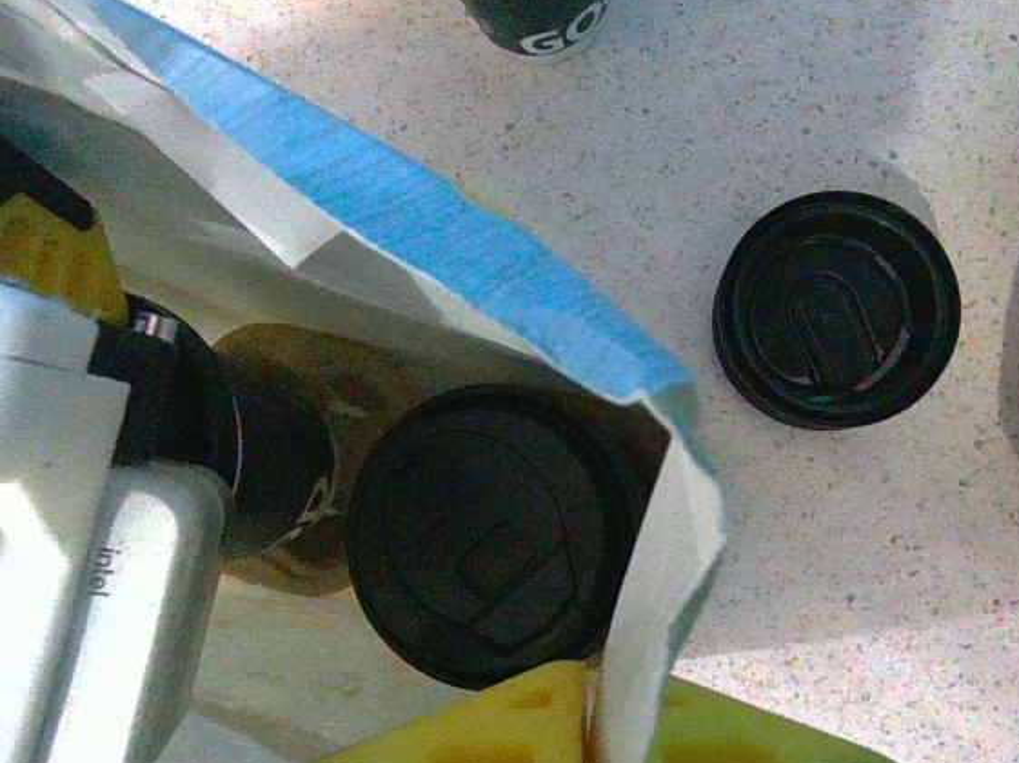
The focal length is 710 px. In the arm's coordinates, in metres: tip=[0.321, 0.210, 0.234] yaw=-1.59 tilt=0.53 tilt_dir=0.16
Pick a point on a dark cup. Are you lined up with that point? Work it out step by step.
Dark cup: pixel (536, 17)
Spot straight below the gripper: (633, 584)
Error right in the picture ≈ -0.039 m
Error up in the picture ≈ 0.214 m
Picture right, in the arm's axes = (cos(yaw), sin(yaw)) = (cos(-1.59), sin(-1.59)) = (-0.019, -1.000)
Picture up, in the arm's axes = (-sin(yaw), cos(yaw)) = (1.000, -0.019)
Move = error right × picture right + error up × picture up = -0.039 × (-0.019, -1.000) + 0.214 × (1.000, -0.019) = (0.215, 0.035) m
Goal = tip + move = (0.321, 0.210) + (0.215, 0.035) = (0.536, 0.245) m
Length of the move = √(0.215² + 0.035²) = 0.218 m
Lined up (within 0.02 m)? 0.218 ≥ 0.02, so no
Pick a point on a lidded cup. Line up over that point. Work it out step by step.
Lidded cup: pixel (482, 536)
Spot straight below the gripper: (633, 584)
Error right in the picture ≈ -0.041 m
Error up in the picture ≈ 0.013 m
Picture right, in the arm's axes = (cos(yaw), sin(yaw)) = (cos(-1.59), sin(-1.59)) = (-0.019, -1.000)
Picture up, in the arm's axes = (-sin(yaw), cos(yaw)) = (1.000, -0.019)
Move = error right × picture right + error up × picture up = -0.041 × (-0.019, -1.000) + 0.013 × (1.000, -0.019) = (0.014, 0.041) m
Goal = tip + move = (0.321, 0.210) + (0.014, 0.041) = (0.335, 0.251) m
Length of the move = √(0.014² + 0.041²) = 0.043 m
Lined up before moving (within 0.02 m)? 0.043 ≥ 0.02, so no
